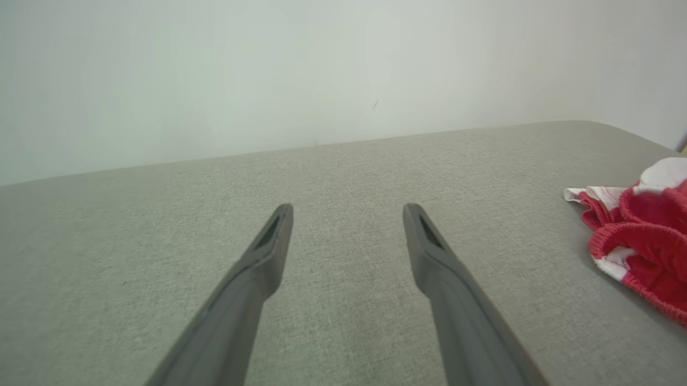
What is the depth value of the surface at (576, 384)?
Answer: The depth of the surface at (576, 384) is 13.2 centimetres.
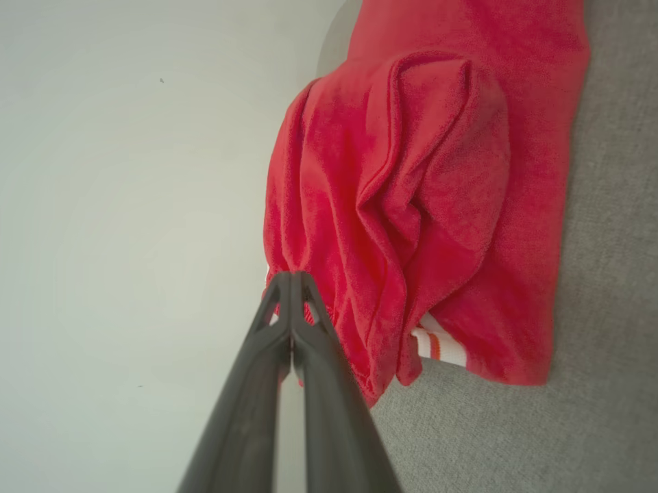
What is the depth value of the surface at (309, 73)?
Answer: The depth of the surface at (309, 73) is 44.1 centimetres.
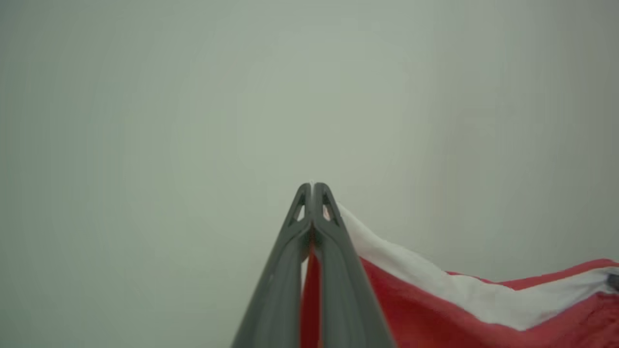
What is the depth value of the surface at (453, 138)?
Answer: The depth of the surface at (453, 138) is 50.5 centimetres.
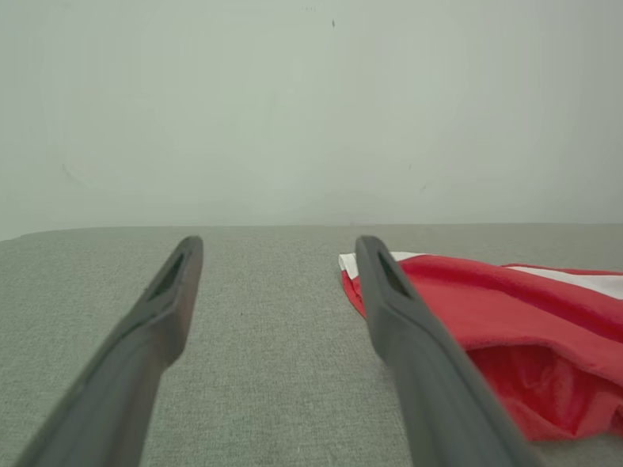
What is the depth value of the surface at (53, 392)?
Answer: The depth of the surface at (53, 392) is 22.7 centimetres.
